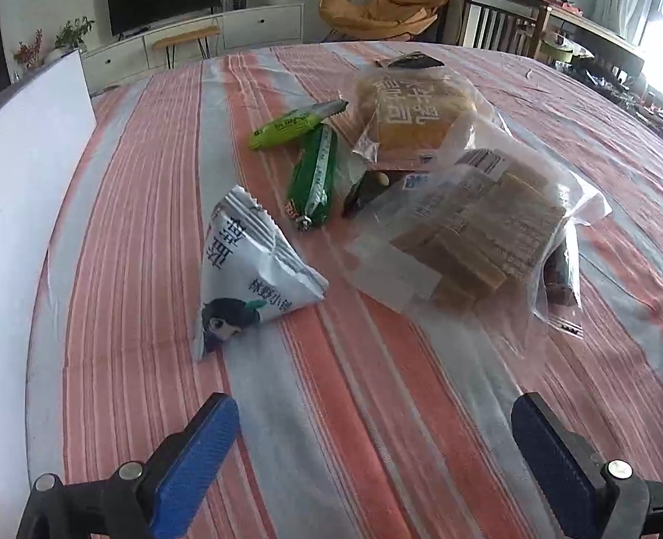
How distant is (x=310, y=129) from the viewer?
210mm

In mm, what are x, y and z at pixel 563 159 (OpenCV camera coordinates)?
(204, -105, 253)

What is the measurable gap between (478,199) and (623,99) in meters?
0.89

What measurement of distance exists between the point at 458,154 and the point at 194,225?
0.15 m

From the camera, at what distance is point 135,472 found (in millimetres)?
64

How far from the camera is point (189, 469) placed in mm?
74

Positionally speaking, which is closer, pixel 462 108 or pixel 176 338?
pixel 176 338

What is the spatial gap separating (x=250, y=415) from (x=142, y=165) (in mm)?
215

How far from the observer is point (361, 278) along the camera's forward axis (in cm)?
15.3

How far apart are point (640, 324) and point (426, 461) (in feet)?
0.48

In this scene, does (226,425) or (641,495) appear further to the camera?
(226,425)

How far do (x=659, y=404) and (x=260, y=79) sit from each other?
0.45 m

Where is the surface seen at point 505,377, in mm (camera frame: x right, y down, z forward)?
(69, 43, 122)

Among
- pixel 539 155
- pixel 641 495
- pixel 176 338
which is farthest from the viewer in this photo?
pixel 539 155

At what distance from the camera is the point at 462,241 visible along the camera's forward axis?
14.2 cm

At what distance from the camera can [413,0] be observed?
1.78 m

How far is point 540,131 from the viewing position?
0.948ft

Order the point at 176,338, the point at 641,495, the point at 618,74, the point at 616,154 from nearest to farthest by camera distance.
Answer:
the point at 641,495
the point at 176,338
the point at 616,154
the point at 618,74

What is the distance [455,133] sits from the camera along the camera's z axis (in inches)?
7.39

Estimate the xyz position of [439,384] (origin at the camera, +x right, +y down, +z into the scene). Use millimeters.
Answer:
(40, 43, 122)

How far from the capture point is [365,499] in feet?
0.31

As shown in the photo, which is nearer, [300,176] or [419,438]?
[419,438]

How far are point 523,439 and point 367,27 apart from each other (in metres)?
1.98
